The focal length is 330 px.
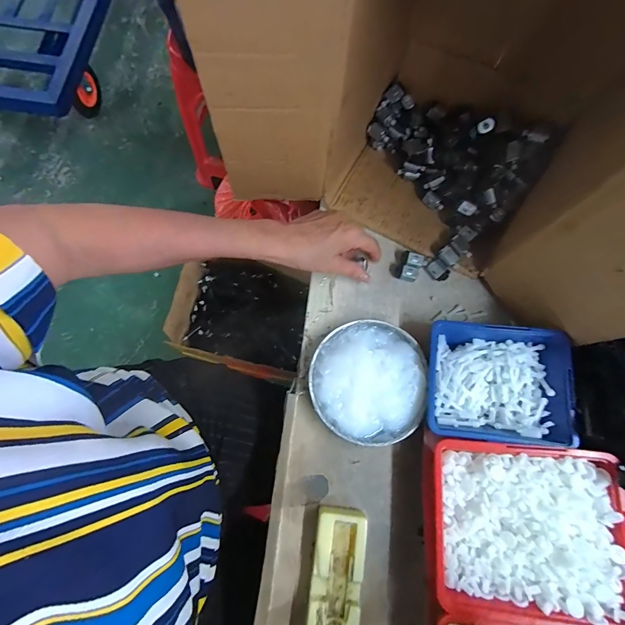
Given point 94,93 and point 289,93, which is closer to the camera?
point 289,93

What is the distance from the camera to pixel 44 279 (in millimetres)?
246

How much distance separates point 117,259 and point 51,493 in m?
0.219

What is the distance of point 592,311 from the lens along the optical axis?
11.96 inches

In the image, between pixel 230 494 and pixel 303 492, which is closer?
pixel 303 492

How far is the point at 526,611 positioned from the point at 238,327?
62.9 cm

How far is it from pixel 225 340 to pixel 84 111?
1143 millimetres

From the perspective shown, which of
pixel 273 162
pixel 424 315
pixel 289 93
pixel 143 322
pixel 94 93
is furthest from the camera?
pixel 94 93

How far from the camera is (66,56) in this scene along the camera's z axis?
3.381ft

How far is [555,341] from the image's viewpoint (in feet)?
1.165

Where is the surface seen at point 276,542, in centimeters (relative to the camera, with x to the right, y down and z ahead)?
(-3.7, 23.8, 34.3)

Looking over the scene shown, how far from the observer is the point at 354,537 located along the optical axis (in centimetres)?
33.4

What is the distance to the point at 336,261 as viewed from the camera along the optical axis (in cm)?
37.8

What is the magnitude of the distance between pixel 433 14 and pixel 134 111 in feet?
4.315

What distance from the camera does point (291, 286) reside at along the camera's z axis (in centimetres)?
77.9

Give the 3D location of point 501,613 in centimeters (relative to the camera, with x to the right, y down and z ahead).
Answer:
(16.4, 26.1, 28.6)

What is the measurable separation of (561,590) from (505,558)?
0.157 feet

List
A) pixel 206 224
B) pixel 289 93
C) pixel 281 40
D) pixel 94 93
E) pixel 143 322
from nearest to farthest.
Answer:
1. pixel 281 40
2. pixel 289 93
3. pixel 206 224
4. pixel 143 322
5. pixel 94 93

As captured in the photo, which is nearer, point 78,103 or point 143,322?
point 143,322

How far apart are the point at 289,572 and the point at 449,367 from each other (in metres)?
0.276

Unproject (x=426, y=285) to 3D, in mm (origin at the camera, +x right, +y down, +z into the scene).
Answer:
(147, -35, 428)

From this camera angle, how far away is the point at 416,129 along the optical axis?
1.482 feet

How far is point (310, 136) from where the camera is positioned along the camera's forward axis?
33.6 cm
